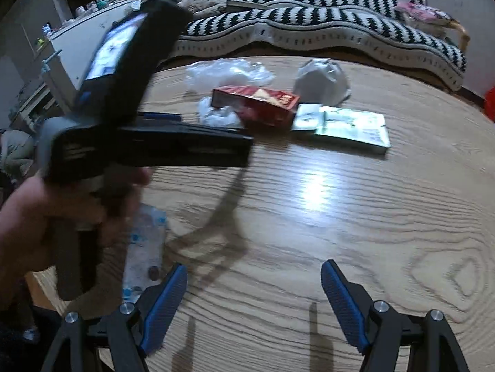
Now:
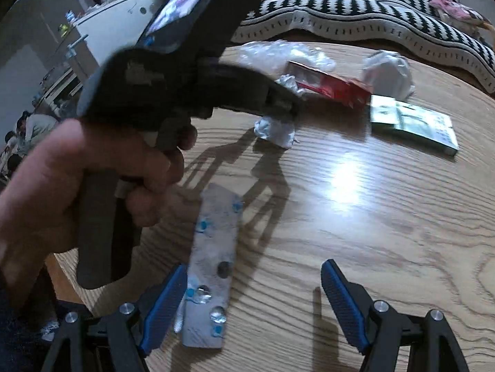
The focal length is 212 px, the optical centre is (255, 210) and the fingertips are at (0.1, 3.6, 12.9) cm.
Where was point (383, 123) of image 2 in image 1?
[304, 130]
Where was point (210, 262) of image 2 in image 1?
[142, 267]
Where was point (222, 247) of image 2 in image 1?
[151, 254]
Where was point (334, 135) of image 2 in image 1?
[257, 147]
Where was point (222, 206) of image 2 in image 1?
[149, 221]
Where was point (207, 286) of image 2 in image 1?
[143, 285]
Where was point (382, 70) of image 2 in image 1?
[309, 78]
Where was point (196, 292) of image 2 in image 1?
[132, 292]
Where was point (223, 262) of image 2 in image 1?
[153, 267]
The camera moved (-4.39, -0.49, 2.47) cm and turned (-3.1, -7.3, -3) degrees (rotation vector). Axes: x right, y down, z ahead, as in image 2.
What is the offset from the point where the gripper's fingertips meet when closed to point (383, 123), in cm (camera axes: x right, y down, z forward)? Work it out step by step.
Same point in image 1: (304, 130)
Lens distortion: too large to triangulate
Depth by eye ≈ 16.1 cm
Right of the camera ≈ 12.2 cm
Down from the camera ≈ -8.3 cm
From the fingertips = (right, down, depth) − fingertips = (12.2, -8.3, 16.1) − (0.1, 3.6, 12.9) = (12.1, -11.9, 3.2) cm
Would the fingertips close on that exact spot? no
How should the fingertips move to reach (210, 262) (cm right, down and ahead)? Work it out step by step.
Same point in image 1: (142, 267)
Lens distortion: too large to triangulate
Depth by eye ≈ 13.7 cm
Right of the camera ≈ -3.0 cm
Down from the camera ≈ 3.5 cm
From the fingertips = (right, down, depth) − fingertips = (-3.0, 3.5, 13.7) − (0.1, 3.6, 12.9) = (-3.1, -0.1, 0.8) cm
Would the fingertips close on that exact spot? maybe
